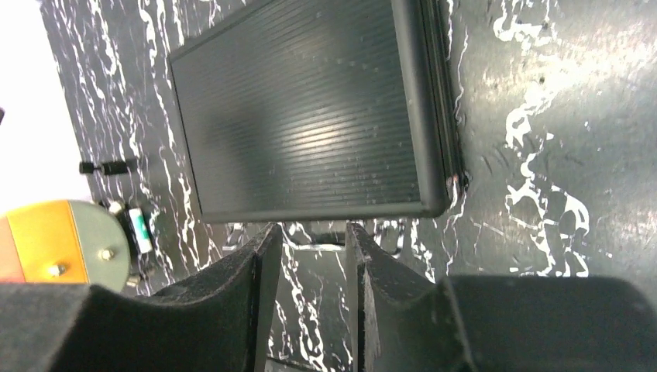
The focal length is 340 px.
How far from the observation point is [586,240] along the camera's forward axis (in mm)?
240

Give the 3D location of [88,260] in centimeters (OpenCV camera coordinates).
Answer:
(-43.1, 12.8, 59.6)

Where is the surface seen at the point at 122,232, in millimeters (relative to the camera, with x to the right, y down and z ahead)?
(-397, 82, 641)

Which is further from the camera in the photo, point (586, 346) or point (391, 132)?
point (391, 132)

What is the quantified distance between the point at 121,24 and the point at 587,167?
25.92 inches

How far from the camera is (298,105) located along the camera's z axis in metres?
0.285

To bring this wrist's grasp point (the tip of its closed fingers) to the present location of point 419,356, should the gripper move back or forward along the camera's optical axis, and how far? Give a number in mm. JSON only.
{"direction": "back", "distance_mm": 99}

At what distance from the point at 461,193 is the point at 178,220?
1.505ft

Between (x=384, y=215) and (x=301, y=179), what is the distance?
0.270 feet

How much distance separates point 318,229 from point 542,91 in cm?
25.0

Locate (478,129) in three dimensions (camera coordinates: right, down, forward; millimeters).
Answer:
(119, -48, 267)

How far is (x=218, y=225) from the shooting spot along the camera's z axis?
1.629 ft

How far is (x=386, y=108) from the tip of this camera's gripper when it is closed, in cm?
12.9

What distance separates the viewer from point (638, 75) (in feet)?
0.683

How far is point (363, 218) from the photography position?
0.905ft

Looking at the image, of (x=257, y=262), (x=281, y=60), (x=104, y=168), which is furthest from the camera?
(x=104, y=168)

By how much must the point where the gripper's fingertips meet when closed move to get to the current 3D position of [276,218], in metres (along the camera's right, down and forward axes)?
(-0.044, 0.010, 0.179)

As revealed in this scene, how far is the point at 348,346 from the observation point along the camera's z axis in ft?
1.294

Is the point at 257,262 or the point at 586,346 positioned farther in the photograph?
the point at 257,262

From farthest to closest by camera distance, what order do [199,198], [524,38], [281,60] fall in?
[199,198], [281,60], [524,38]

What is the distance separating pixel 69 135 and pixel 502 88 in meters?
0.883

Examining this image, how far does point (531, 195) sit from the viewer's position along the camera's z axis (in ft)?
0.838

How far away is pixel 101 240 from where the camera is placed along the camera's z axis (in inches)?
24.04

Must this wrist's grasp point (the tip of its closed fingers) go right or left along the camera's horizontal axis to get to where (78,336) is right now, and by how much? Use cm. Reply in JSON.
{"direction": "left", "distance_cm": 1.8}

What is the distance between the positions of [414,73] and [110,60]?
0.590 m

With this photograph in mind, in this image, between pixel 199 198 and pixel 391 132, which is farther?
pixel 199 198

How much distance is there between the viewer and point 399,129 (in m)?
0.239
